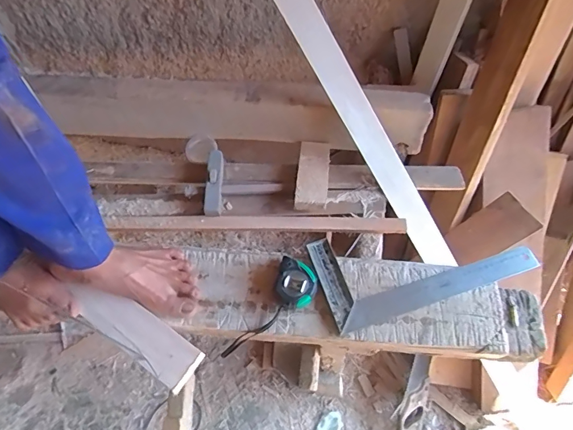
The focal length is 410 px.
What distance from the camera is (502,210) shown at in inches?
37.10

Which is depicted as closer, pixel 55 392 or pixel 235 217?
pixel 235 217

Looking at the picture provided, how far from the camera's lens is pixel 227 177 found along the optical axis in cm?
90.6

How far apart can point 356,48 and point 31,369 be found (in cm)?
133.3

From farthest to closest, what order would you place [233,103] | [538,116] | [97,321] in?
[538,116] → [233,103] → [97,321]

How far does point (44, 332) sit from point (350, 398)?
969 mm

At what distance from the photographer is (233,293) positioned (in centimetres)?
66.1

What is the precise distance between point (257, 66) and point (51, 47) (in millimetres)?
537

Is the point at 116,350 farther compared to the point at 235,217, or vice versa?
the point at 116,350

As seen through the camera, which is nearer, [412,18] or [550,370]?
[412,18]

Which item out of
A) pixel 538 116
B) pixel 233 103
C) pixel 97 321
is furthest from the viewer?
pixel 538 116

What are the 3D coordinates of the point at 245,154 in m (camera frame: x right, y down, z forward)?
(-0.138, -0.204, 1.386)

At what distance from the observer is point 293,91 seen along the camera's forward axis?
32.78 inches

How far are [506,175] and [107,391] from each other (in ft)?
4.17

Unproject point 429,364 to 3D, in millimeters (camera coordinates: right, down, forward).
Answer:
(407, 425, 1158)

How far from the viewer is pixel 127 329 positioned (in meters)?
0.61

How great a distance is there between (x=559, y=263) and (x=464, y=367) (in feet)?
1.28

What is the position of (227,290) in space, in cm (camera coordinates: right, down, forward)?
(-9.7, 12.3, 66.6)

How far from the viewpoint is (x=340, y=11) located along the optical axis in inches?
37.60

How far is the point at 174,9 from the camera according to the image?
3.176ft

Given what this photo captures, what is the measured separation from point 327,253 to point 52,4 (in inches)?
34.96

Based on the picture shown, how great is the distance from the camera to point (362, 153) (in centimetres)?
82.6

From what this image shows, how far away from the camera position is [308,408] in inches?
47.10
